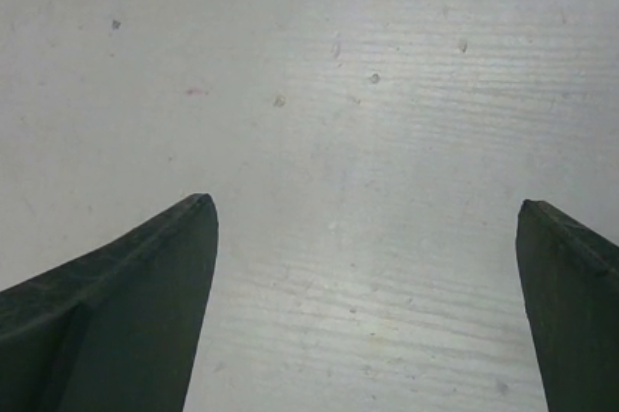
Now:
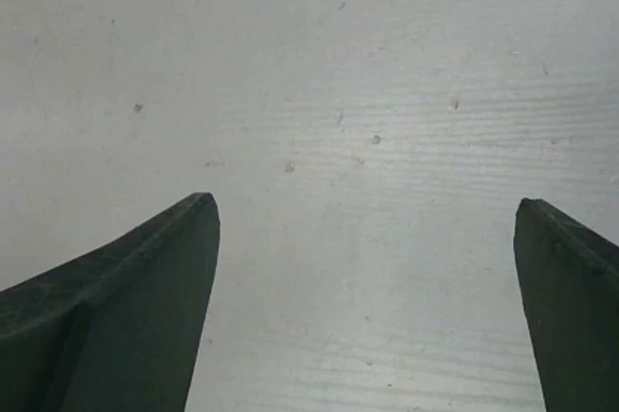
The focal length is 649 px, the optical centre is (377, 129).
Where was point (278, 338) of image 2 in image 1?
[258, 278]
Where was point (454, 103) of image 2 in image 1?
[462, 46]
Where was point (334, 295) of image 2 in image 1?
[319, 238]
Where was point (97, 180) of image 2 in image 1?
[68, 100]
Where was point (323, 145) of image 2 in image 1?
[317, 80]
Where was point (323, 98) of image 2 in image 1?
[320, 30]
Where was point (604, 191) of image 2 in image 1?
[614, 151]
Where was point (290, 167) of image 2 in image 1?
[280, 101]
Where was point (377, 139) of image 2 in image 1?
[375, 78]
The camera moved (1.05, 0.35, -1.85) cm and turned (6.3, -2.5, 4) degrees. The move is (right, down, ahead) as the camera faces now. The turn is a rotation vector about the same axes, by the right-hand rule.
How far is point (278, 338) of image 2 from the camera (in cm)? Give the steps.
Same point in image 1: (258, 278)
Lens distortion: small
With the camera's turn undone = (258, 278) rotated by (-6.3, 2.5, -4) degrees = (297, 361)
Shift in y = 361 - 338 = 23 px
Pixels from centre = 361 - 129 = 232 px
Depth = (focal length * move down - pixels from centre * move ahead) / shift = (649 * 0.35 - 232 * (-1.85)) / 23 = (227.15 - (-429.2)) / 23 = 656.35 / 23 = 28.5 cm
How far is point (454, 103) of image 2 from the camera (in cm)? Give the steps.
Same point in image 1: (462, 46)
Lens distortion: small
With the camera's turn undone = (462, 46) rotated by (-6.3, 2.5, -4) degrees = (487, 111)
Shift in x = 487 - 454 = 33 px
Pixels from centre = 487 - 377 = 110 px
Depth = (focal length * move right - pixels from centre * move ahead) / shift = (649 * 1.05 - 110 * (-1.85)) / 33 = (681.45 - (-203.5)) / 33 = 884.95 / 33 = 26.8 cm
